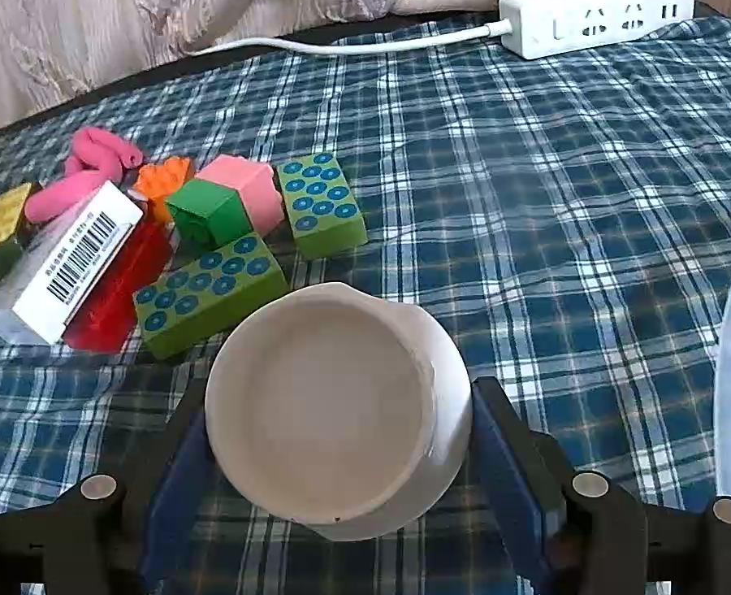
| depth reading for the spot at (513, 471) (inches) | 3 |
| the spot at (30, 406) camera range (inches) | 7 |
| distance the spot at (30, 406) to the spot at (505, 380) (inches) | 7 |
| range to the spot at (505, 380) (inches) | 6 |
